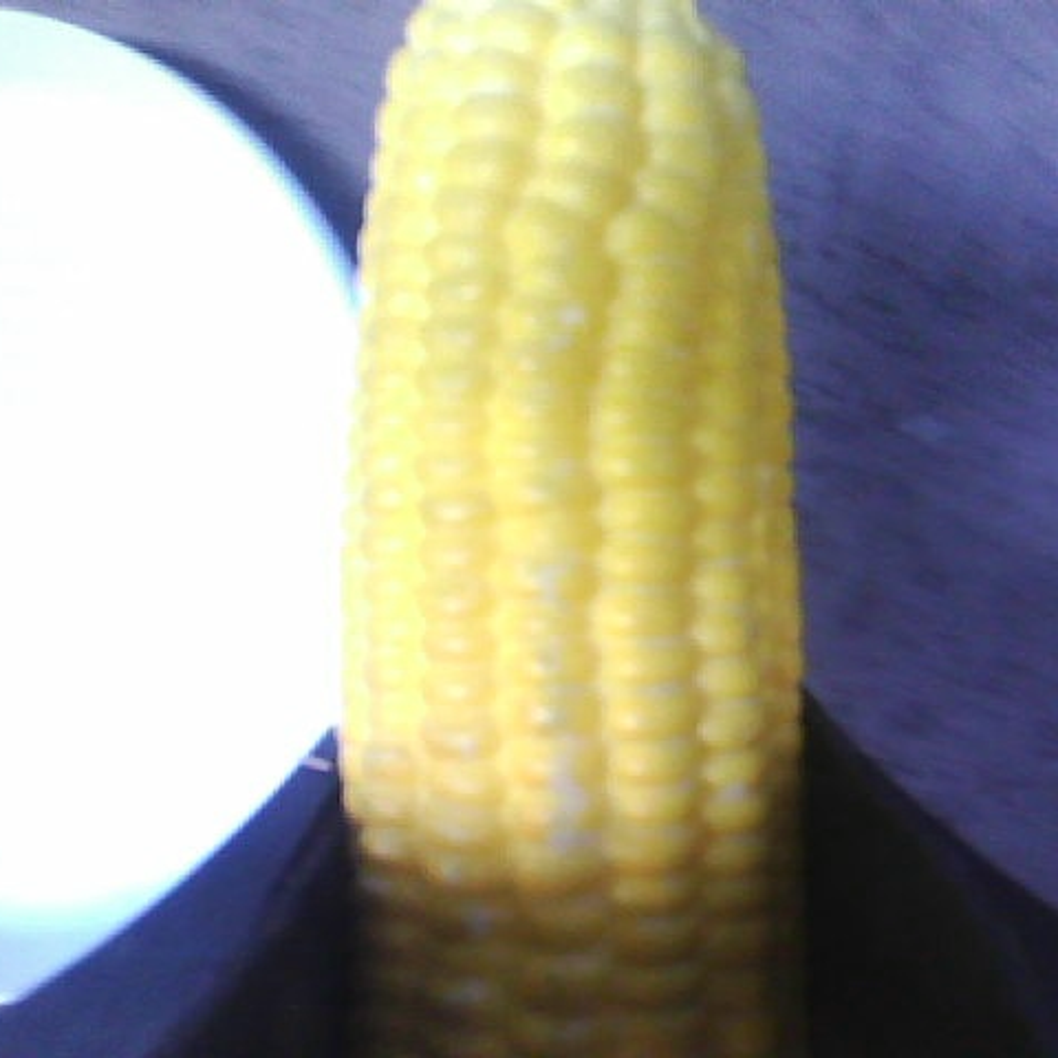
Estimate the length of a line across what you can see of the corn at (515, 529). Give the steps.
True size ~ 3.8 cm
Edges: (349, 529), (792, 529)
Size in the image = 792 - 349 = 443 px
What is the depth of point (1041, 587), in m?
0.189
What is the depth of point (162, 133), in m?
0.208
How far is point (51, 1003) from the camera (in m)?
0.061
